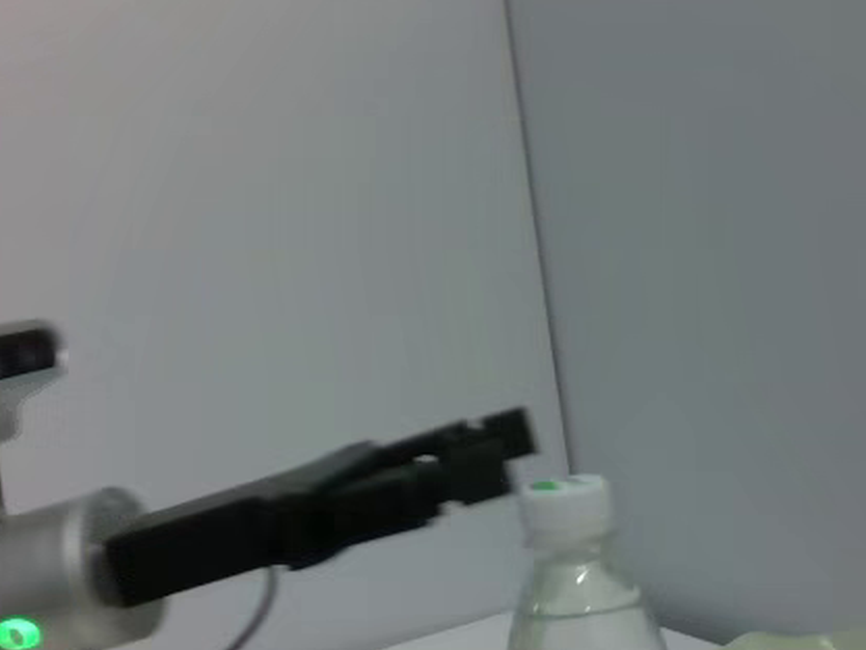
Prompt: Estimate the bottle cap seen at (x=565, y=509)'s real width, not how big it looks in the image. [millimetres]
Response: 30 mm

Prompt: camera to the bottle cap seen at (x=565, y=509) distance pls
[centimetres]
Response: 41.8 cm

